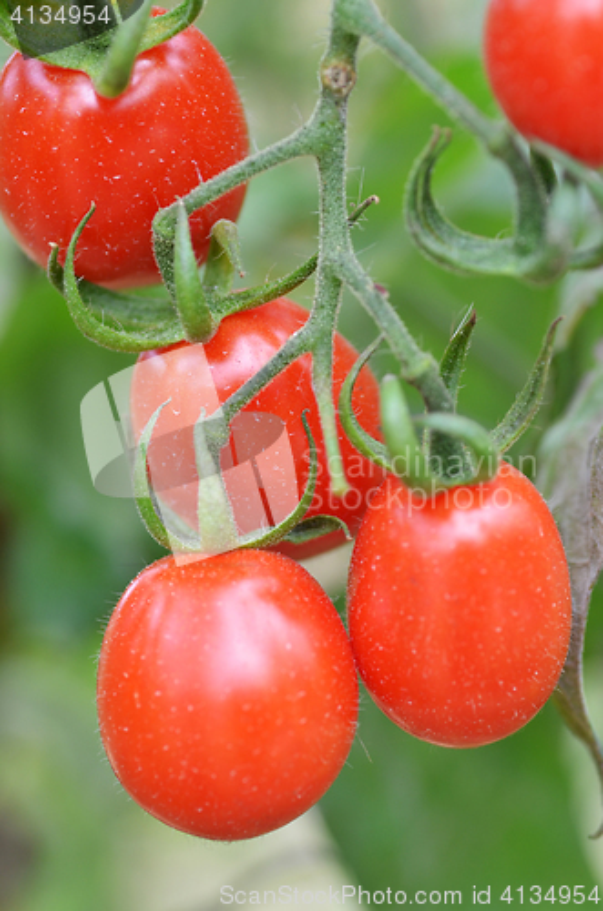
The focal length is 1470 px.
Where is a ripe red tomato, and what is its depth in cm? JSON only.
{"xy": [226, 693], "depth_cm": 16.1}
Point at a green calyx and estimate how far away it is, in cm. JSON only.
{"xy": [161, 305], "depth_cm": 18.8}
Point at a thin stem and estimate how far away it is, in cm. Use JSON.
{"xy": [398, 337], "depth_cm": 16.0}
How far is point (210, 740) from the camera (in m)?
0.161
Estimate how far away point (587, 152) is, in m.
0.140
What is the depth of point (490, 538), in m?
0.161
